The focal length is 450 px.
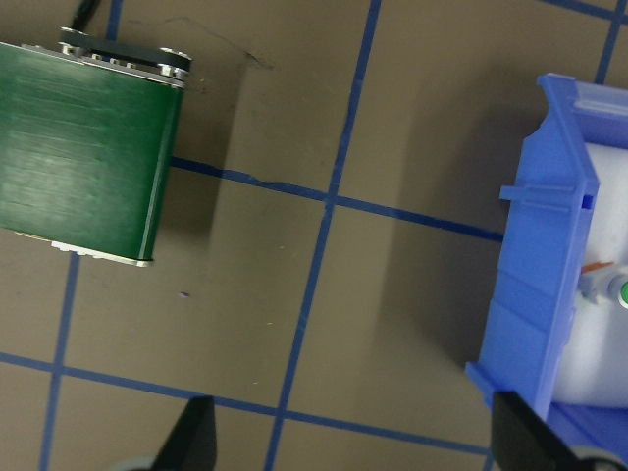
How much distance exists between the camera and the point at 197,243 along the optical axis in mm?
464

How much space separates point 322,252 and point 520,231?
0.638ft

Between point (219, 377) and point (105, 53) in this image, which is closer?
point (105, 53)

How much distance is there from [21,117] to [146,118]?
0.103 metres

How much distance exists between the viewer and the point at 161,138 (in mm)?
383

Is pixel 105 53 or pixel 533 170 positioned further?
pixel 533 170

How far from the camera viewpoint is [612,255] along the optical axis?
47.5cm

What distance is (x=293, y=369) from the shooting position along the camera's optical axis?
48.8 cm

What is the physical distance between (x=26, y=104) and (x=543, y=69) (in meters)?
0.477

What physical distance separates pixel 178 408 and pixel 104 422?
81 millimetres

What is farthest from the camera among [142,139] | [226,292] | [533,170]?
[226,292]

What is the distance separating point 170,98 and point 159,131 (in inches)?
1.15

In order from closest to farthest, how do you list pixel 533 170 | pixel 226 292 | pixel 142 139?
pixel 142 139 → pixel 533 170 → pixel 226 292

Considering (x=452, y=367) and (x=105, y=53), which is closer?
(x=105, y=53)

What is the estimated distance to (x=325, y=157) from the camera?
45.7cm

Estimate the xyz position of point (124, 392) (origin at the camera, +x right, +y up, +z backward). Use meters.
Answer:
(-0.208, -0.168, -0.485)

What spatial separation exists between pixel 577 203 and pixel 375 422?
0.308m

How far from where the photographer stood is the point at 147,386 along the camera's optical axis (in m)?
0.485

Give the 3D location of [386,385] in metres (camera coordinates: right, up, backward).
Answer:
(0.074, -0.164, -0.495)

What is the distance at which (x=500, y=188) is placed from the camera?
1.536 feet

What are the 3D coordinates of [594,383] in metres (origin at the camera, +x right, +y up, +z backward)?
(0.301, -0.162, -0.493)

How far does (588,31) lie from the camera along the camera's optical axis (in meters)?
0.450

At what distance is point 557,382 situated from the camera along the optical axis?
0.491 metres
